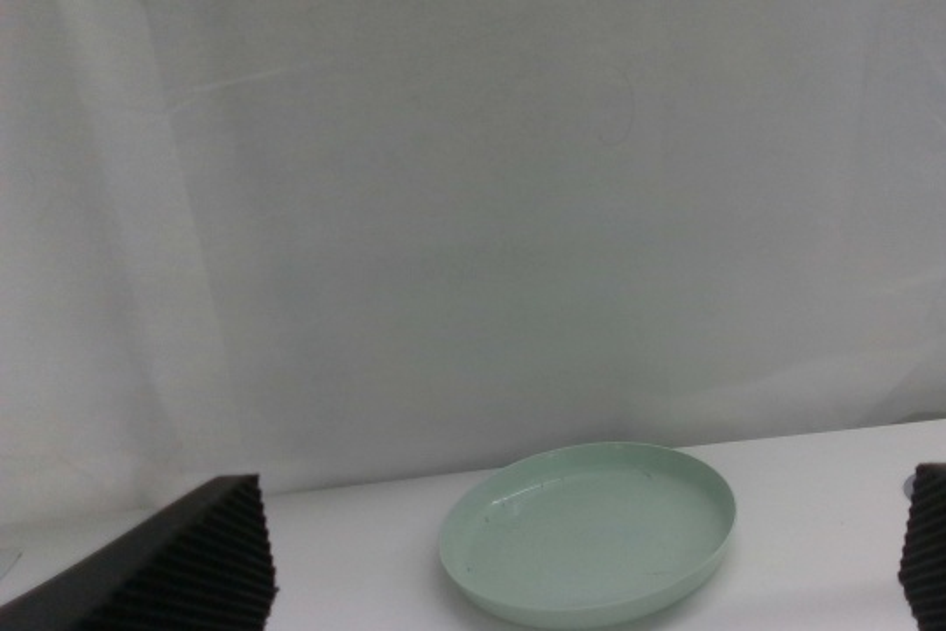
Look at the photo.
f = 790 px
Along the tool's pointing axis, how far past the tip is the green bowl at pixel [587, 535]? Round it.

0.33 m

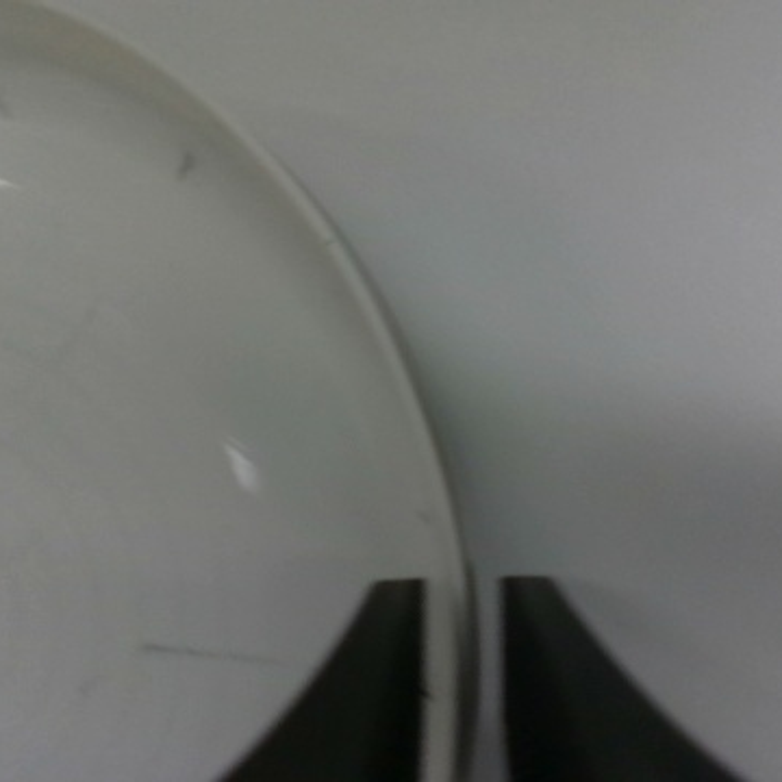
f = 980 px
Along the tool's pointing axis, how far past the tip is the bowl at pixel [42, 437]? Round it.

0.03 m

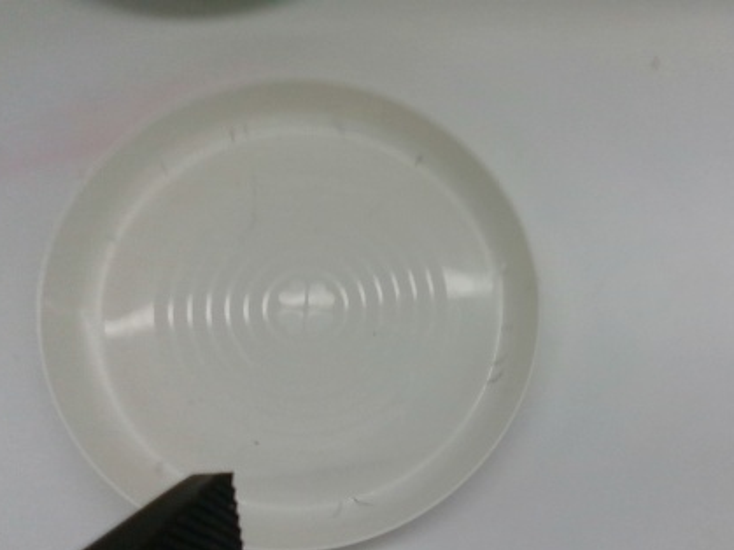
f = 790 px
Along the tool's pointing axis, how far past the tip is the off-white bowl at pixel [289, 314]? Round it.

0.19 m

